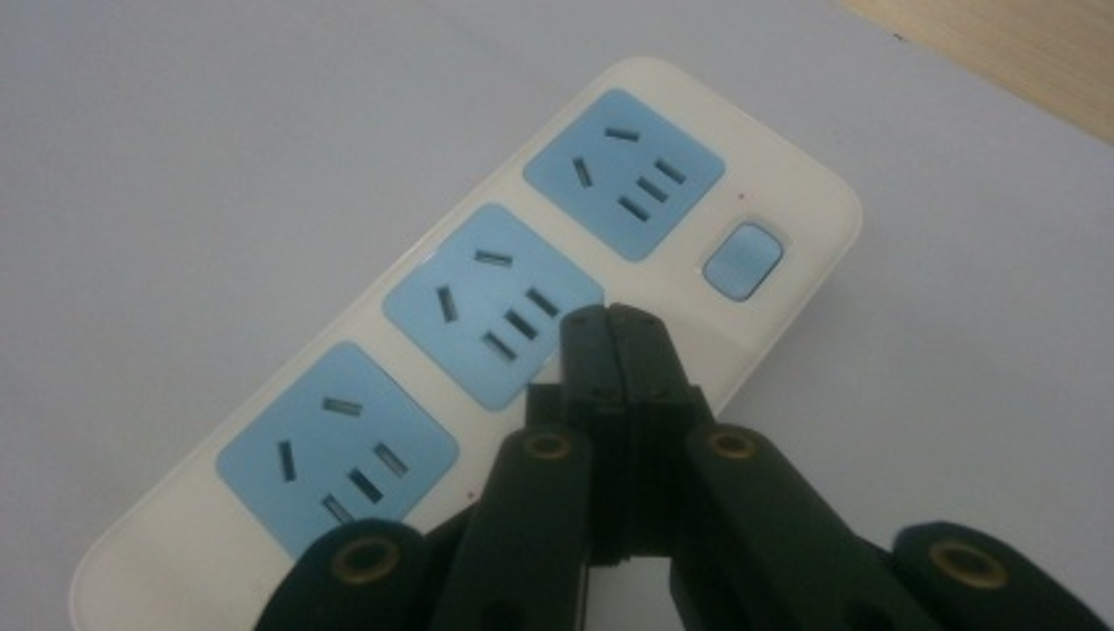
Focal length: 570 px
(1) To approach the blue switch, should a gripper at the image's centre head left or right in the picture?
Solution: right
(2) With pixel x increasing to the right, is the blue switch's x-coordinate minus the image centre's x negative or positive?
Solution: positive
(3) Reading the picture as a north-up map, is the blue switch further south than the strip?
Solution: no
